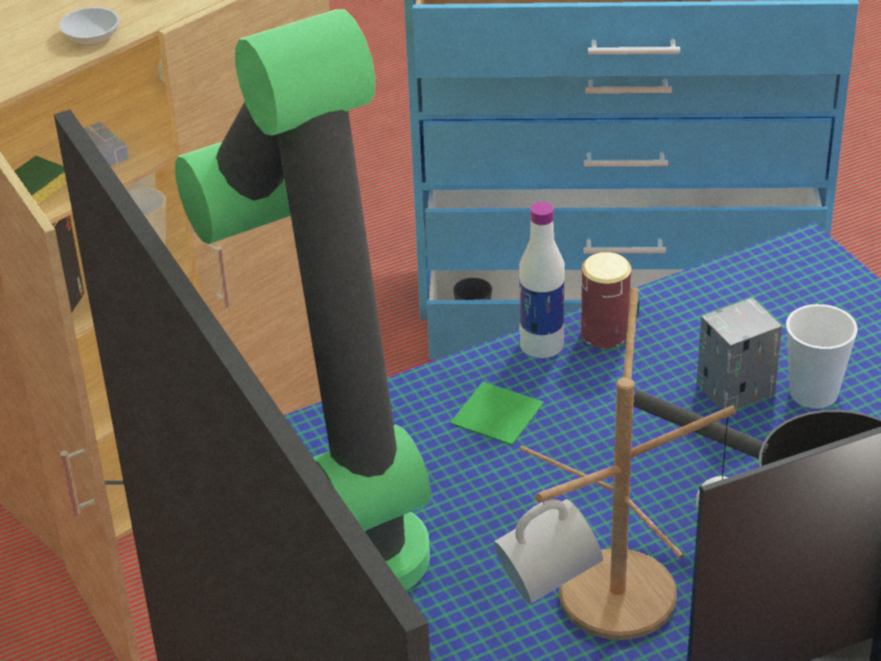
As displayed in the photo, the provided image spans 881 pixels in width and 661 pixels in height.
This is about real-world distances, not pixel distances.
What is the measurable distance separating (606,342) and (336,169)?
731 millimetres

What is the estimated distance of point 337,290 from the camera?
2.096 m

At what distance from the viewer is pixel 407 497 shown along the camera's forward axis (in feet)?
7.389

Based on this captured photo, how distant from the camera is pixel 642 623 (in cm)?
225.2

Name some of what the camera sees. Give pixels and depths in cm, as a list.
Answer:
- mug (548, 549): 208.4 cm
- bottle (541, 287): 257.2 cm

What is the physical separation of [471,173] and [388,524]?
145.9 centimetres

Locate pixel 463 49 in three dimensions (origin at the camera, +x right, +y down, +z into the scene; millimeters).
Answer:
(40, -483, 3317)

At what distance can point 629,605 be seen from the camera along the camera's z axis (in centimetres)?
227.5

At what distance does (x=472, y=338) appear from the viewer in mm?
3720

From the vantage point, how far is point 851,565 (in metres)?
2.015

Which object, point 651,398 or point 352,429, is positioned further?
point 651,398

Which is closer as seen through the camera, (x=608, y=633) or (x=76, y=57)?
(x=608, y=633)

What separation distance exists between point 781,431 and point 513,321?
136.3cm

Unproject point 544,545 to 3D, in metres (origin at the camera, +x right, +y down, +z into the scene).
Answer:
(0.112, 0.232, 2.085)

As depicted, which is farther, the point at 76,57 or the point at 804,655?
the point at 76,57

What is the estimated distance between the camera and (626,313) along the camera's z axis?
2.633m

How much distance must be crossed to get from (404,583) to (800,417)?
0.527m

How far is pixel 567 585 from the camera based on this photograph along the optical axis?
90.67 inches
